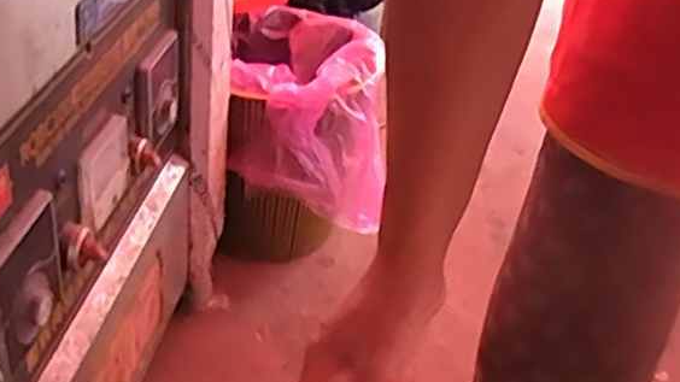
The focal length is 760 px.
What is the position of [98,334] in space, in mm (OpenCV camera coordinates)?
(-176, 104, 556)

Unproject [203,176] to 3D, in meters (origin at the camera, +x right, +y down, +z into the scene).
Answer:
(-0.138, -0.015, 0.764)

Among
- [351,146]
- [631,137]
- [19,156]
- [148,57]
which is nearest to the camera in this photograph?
[19,156]

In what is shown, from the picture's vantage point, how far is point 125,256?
608 mm

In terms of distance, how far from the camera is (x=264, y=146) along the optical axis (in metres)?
0.85

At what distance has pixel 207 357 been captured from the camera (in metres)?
0.90

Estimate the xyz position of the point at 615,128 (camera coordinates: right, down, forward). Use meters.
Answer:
(0.172, -0.039, 0.477)

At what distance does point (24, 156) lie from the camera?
1.351 ft

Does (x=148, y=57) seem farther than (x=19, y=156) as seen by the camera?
Yes

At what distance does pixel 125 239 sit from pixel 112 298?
5.7cm

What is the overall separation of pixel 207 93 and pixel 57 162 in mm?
267

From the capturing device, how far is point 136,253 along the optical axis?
62.2 cm

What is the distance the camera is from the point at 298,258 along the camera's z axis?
3.355ft

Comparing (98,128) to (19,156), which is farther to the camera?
(98,128)

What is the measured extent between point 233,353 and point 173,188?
0.980 feet

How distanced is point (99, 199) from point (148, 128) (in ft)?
0.36

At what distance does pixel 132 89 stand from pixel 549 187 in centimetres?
32.9

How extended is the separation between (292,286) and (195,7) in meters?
0.45

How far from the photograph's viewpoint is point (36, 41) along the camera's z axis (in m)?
0.37

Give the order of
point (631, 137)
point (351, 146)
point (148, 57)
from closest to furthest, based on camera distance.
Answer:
point (631, 137) < point (148, 57) < point (351, 146)

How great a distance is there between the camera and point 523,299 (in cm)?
61.6

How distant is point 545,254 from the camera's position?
0.61 metres

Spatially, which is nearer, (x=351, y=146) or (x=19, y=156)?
(x=19, y=156)
